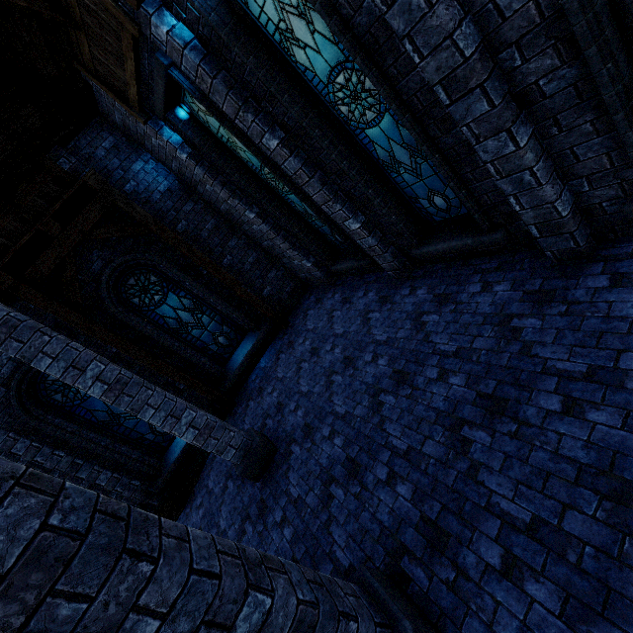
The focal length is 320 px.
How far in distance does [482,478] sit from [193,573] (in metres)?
2.75

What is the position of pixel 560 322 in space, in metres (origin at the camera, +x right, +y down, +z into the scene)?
(2.72, 0.07, 3.53)

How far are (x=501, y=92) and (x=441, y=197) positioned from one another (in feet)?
6.51

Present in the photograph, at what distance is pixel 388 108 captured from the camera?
4.04m

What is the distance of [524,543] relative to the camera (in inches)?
104

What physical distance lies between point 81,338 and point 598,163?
9990mm

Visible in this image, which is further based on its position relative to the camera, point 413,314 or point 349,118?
point 413,314

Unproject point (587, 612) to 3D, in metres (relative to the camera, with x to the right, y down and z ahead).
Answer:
(1.87, 2.05, 2.19)

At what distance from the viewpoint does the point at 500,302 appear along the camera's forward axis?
4301 mm

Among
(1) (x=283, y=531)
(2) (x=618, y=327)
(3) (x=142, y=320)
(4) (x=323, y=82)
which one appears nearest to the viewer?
(2) (x=618, y=327)

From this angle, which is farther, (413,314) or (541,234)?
(413,314)

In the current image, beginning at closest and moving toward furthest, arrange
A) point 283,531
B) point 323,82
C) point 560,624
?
point 560,624 → point 323,82 → point 283,531

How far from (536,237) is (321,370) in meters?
4.41

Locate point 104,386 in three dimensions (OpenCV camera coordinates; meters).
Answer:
(-3.31, 1.09, 4.93)

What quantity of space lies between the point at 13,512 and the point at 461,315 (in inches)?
193

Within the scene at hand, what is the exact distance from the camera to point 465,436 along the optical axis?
11.7 ft

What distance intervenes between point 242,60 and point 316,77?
1059mm

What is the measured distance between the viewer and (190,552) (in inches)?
76.4

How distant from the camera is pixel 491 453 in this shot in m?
3.26

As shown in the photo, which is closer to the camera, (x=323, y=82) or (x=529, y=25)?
(x=529, y=25)

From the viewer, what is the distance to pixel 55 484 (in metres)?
1.79

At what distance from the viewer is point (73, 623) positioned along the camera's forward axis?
1.55 meters

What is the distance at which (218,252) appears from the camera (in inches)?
363
